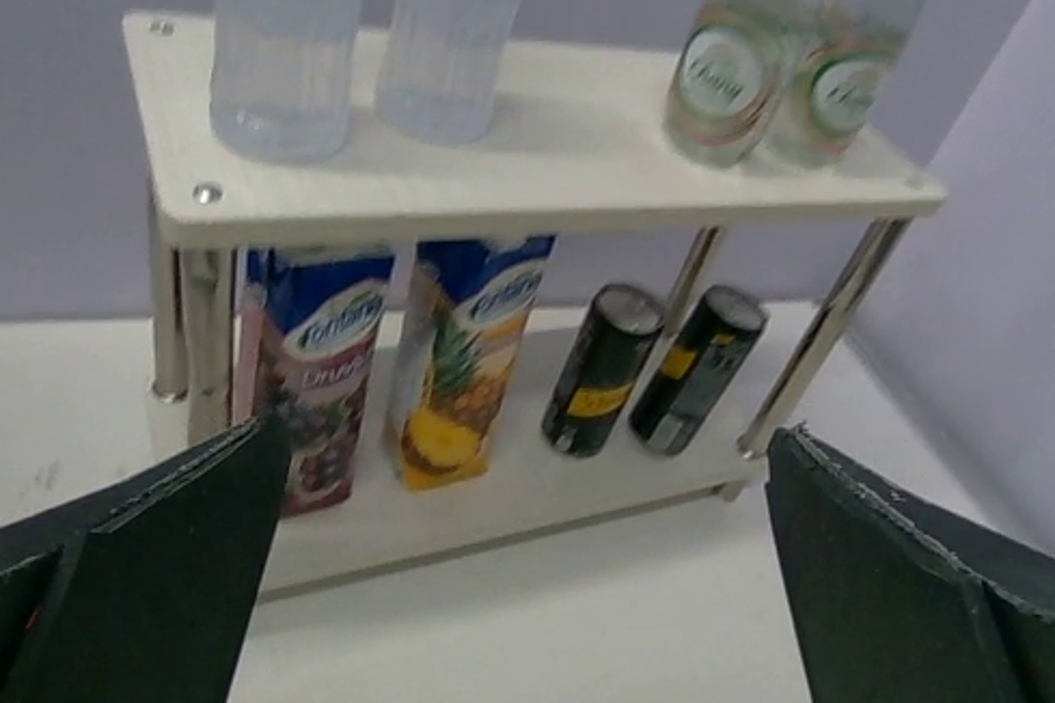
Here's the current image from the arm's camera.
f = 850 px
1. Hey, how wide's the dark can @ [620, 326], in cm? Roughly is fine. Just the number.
6
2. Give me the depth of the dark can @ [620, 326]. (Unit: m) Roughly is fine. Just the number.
0.60
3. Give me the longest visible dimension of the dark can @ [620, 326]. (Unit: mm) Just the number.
148
